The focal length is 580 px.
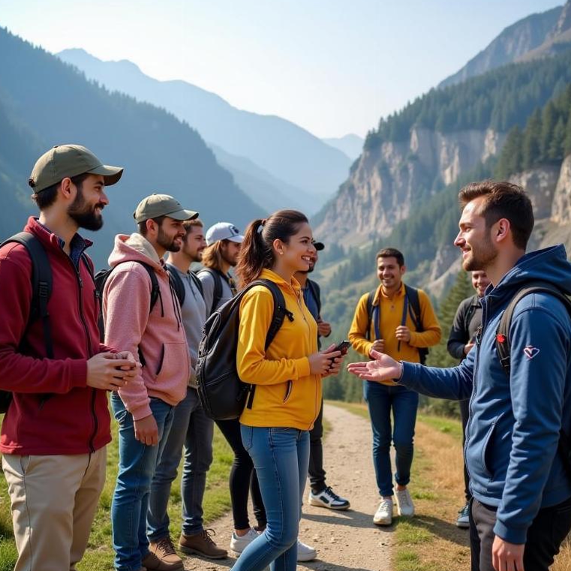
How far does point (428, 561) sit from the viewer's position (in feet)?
19.1

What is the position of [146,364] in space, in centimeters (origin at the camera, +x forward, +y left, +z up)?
(481, 114, -65)

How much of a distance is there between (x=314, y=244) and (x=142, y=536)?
9.75 feet

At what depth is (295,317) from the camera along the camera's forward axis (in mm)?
4248

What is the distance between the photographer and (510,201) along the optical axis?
3235 mm

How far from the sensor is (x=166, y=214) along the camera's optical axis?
5.21 metres

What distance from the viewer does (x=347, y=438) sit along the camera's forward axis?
14.8 m

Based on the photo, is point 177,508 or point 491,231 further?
point 177,508

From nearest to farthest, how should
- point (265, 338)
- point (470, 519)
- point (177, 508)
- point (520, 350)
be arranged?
point (520, 350), point (470, 519), point (265, 338), point (177, 508)

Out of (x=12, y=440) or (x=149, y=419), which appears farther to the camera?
(x=149, y=419)

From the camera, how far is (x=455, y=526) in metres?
6.95

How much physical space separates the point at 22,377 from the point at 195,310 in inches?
107

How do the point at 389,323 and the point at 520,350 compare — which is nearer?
the point at 520,350

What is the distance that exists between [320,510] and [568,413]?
5280mm

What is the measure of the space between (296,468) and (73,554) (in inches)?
61.5

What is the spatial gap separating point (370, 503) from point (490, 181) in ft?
20.0

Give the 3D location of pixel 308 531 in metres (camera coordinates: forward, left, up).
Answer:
(6.80, -0.26, -2.88)

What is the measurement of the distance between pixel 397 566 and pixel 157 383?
3.07 m

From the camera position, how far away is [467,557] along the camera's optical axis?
237 inches

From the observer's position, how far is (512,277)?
307 centimetres

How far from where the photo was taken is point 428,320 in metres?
7.49

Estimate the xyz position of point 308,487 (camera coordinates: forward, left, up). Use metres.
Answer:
(8.84, -0.35, -3.07)

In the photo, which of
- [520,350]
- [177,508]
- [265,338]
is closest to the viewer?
[520,350]
